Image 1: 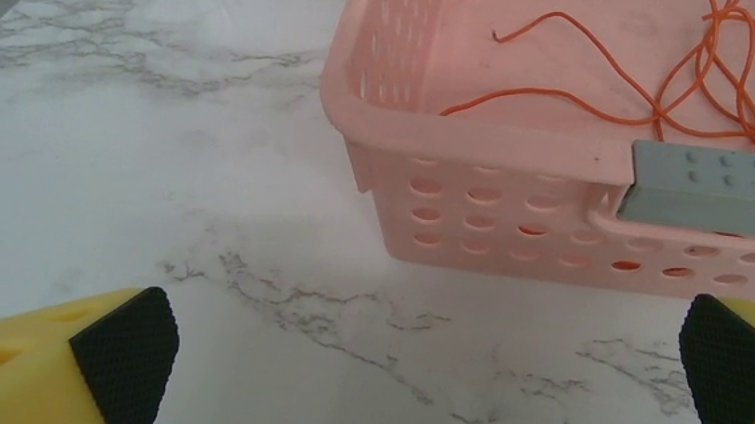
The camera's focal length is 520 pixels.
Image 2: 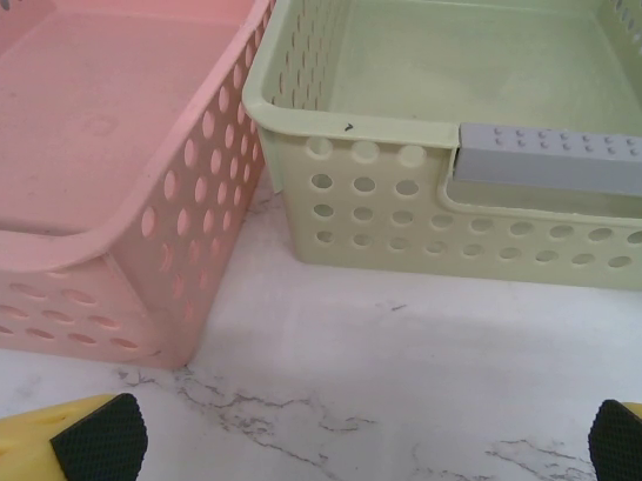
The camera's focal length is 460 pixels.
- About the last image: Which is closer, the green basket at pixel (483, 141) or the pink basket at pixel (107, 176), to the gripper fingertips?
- The green basket.
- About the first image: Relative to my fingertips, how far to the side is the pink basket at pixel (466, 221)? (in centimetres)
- 1.0 cm to the right.
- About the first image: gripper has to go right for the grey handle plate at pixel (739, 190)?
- Yes.
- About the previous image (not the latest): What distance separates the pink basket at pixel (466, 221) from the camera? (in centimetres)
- Around 13.9 cm.
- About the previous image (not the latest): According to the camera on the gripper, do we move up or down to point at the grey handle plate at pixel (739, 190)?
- Up.
